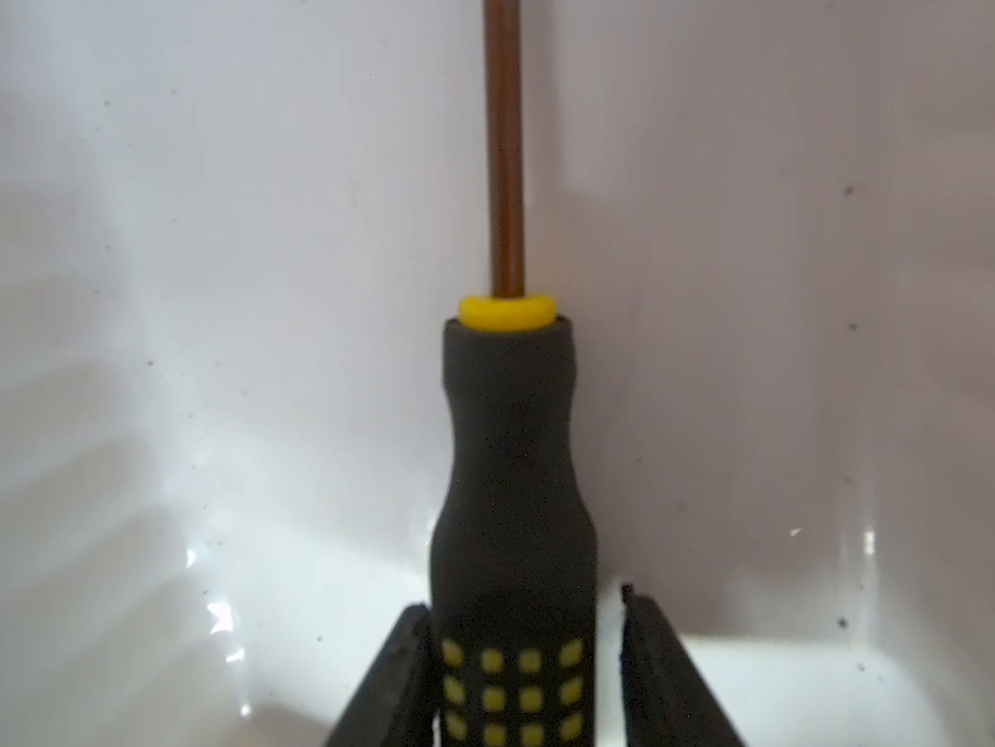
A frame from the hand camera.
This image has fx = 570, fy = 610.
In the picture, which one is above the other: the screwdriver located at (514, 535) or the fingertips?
The screwdriver located at (514, 535) appears above the fingertips in the picture.
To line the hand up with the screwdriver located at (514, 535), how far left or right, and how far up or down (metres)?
Move the gripper 0.000 metres to the left and 0.029 metres up.
